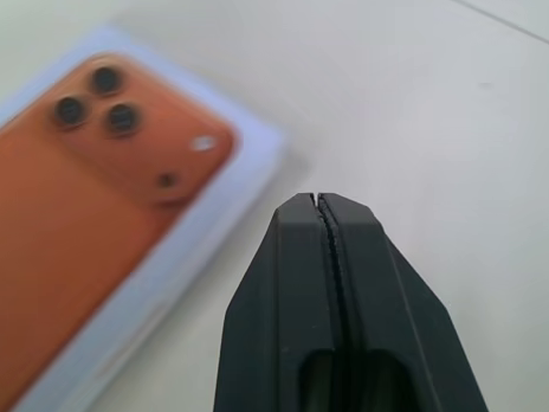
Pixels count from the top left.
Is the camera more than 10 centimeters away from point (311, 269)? No.
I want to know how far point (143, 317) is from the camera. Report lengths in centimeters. Depth: 16.4 centimeters.
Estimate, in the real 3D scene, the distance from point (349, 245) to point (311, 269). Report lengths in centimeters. About 0.8 centimeters apart.
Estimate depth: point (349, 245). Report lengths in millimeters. Approximately 72 millimeters.
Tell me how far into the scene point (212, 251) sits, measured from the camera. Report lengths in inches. Maybe 6.9 inches.
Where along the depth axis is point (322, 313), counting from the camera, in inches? That's 2.5 inches.
